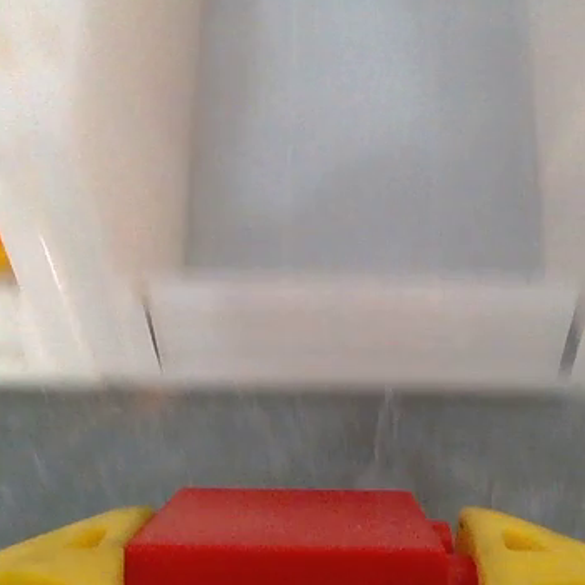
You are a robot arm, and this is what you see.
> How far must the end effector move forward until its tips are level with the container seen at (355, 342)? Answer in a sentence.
Along where the gripper points, the separation between its tips and the container seen at (355, 342) is 5.4 centimeters.
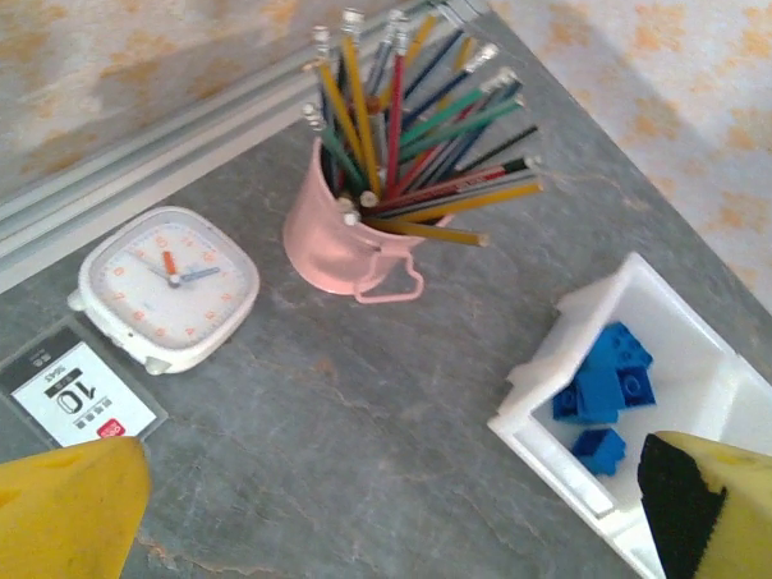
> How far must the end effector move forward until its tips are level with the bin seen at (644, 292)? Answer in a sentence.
Along where the gripper points, the separation between its tips and the bin seen at (644, 292) is 30.3 centimeters.
